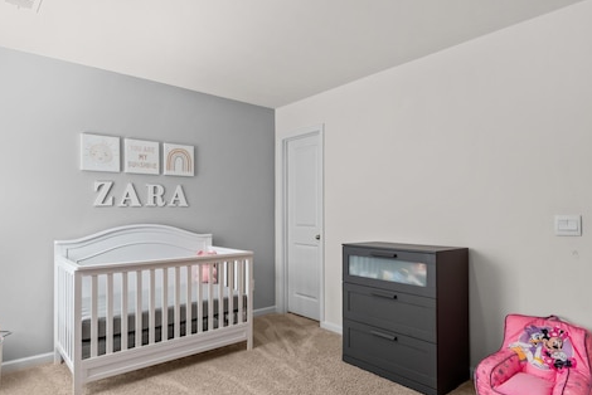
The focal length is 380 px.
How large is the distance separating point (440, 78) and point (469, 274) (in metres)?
1.41

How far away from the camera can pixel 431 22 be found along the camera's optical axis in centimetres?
245

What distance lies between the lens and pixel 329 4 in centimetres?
221

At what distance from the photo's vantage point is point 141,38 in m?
2.50

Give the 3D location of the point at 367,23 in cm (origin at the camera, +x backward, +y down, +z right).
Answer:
(-244, -108, 43)

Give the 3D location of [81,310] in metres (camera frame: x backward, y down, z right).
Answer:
(-2.18, 0.69, -1.31)

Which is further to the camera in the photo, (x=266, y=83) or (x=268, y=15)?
(x=266, y=83)

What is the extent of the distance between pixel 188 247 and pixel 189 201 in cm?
43

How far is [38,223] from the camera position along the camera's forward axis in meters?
2.64

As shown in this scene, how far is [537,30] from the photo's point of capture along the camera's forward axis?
243 cm

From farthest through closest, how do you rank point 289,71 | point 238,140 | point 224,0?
point 238,140 → point 289,71 → point 224,0

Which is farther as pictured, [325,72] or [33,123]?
[325,72]

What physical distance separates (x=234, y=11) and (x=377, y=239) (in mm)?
2026

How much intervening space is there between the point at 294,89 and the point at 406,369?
2.55m

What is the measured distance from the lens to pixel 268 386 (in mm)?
2352

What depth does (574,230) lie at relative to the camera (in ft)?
7.38

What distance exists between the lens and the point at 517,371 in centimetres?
222

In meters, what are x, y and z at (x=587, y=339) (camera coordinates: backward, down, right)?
(-2.07, 0.74, 1.51)

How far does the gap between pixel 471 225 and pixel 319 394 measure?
4.94 ft

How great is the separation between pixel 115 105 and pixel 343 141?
6.52 feet

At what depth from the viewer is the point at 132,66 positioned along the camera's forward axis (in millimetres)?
2954

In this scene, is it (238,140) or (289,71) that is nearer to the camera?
(289,71)

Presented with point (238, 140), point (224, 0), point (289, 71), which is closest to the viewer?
point (224, 0)
